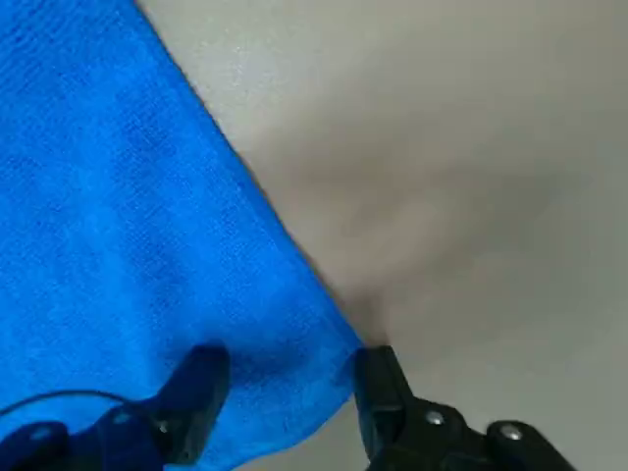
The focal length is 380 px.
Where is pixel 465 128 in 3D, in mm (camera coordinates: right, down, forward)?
(53, -40, 135)

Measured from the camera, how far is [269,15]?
126 millimetres

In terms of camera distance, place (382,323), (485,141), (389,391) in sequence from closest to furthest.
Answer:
(389,391) → (485,141) → (382,323)

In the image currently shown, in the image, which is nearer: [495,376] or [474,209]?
[474,209]

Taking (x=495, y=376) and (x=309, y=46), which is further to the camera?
(x=495, y=376)

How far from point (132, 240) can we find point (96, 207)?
0.71 inches

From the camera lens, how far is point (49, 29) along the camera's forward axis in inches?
4.96

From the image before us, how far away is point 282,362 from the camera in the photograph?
0.530ft

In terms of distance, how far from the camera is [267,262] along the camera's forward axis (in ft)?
0.49

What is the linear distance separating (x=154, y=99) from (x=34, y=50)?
0.137 feet

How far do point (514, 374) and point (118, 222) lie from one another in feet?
0.58

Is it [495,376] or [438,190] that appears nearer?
[438,190]

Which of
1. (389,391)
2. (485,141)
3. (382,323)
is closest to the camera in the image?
(389,391)

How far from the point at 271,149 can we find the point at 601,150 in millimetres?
119

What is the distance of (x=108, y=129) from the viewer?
0.444 feet

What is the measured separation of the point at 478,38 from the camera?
0.415 feet

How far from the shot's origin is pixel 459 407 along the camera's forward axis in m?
0.17

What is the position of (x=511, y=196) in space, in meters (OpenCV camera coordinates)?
(0.073, -0.016, 0.141)

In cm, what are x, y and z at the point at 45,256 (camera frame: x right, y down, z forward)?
(-10.8, 0.7, 15.0)

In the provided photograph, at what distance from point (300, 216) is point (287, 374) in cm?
7.0

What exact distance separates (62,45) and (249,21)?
6.4 centimetres

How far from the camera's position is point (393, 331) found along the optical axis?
15.8 centimetres

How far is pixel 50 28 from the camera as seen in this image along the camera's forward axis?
126 mm
